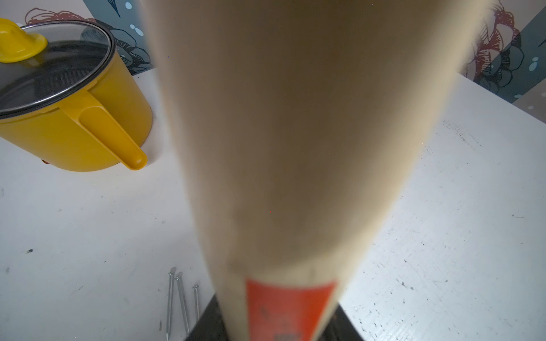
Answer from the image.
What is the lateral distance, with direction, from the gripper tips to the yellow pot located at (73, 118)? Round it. Left by 20 centimetres
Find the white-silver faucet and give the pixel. I don't see the white-silver faucet anywhere in the frame.
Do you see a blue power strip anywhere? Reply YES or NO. NO
